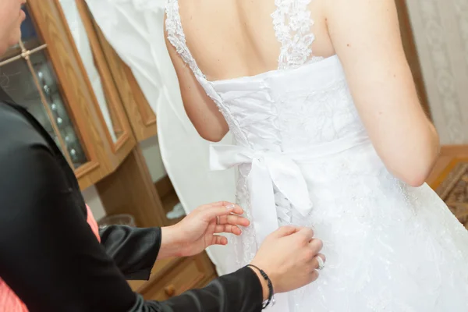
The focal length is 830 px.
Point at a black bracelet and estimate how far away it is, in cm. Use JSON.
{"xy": [269, 285], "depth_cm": 127.9}
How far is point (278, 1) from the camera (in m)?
1.34
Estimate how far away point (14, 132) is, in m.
1.05
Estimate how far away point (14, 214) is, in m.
1.03
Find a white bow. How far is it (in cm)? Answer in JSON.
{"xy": [265, 182], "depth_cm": 149.4}
